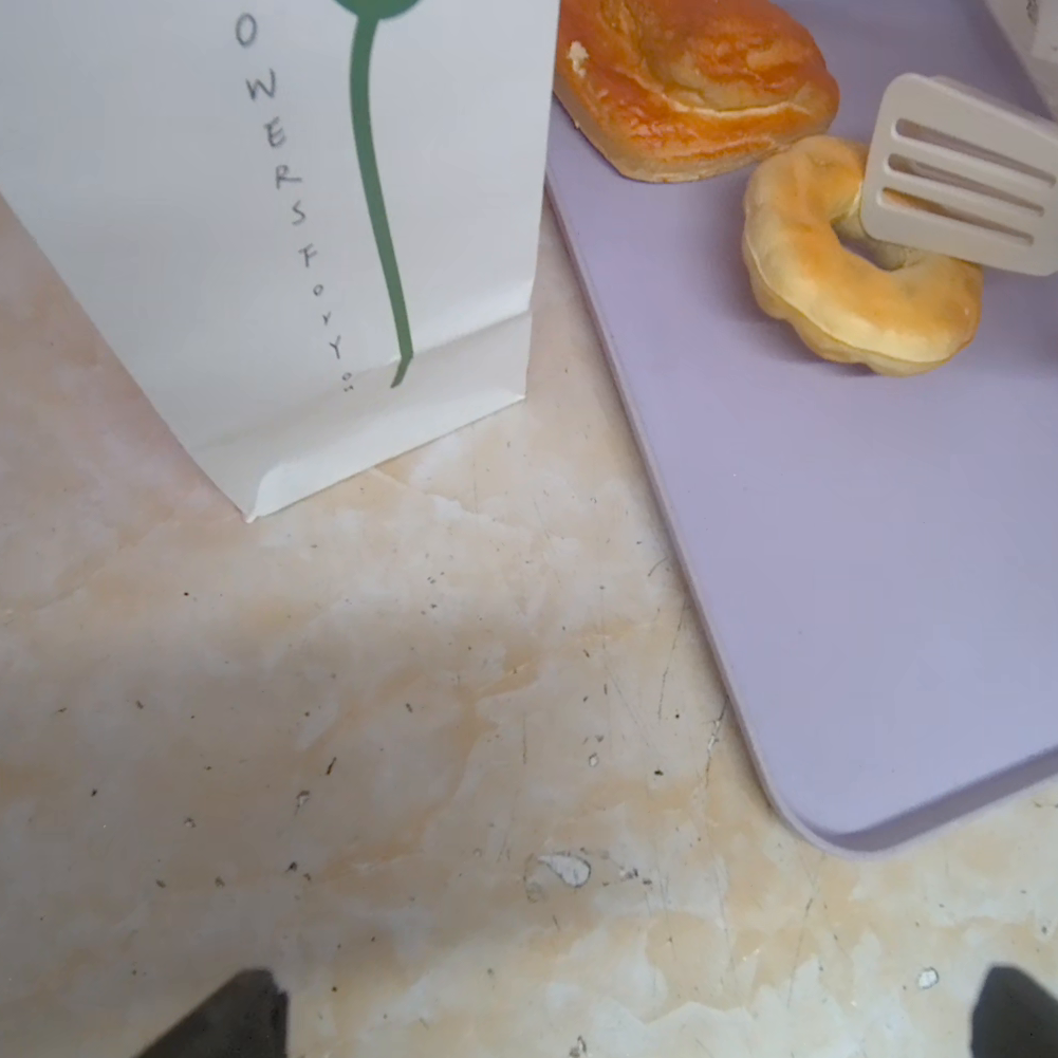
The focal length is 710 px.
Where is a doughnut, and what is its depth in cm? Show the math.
Position in the image: (860, 321)
Opposite edges: (756, 169), (943, 364)
Size in pixels = √((943 - 756)² + (364 - 169)²) = 270 px
Actual size ≈ 10.1 cm
Depth = focal length · actual size / size in pixels = 710 · 10.1 / 270 = 26.6 cm
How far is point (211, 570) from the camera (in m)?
0.233
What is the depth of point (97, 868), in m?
0.203
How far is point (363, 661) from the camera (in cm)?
23.3
